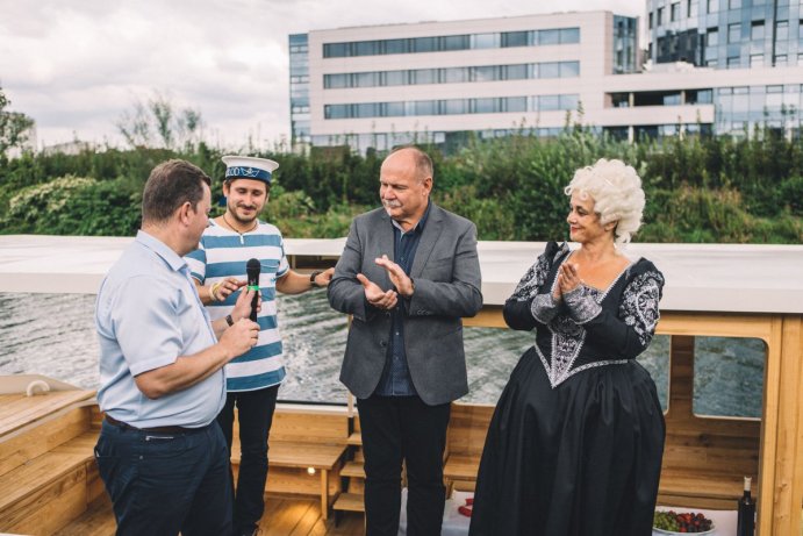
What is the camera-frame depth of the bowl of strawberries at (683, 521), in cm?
326.0
